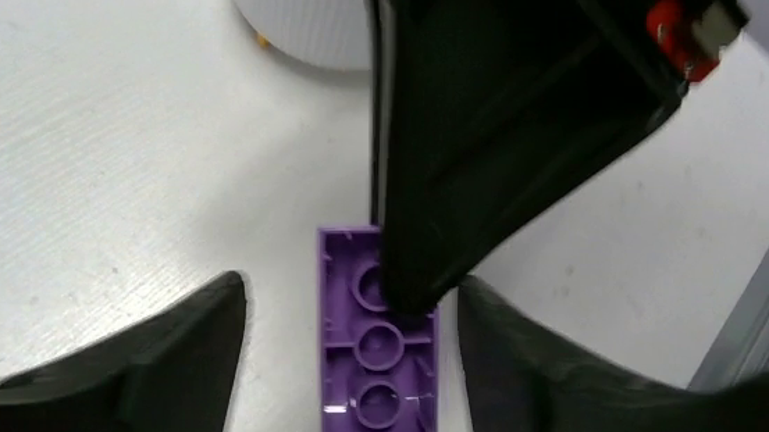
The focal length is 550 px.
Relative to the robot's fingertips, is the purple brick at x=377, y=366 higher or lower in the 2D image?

lower

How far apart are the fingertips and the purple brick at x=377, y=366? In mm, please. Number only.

23

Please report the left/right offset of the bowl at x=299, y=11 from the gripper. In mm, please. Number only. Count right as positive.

-35

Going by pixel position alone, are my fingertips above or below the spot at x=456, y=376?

above

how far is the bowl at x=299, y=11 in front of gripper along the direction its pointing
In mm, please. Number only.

204

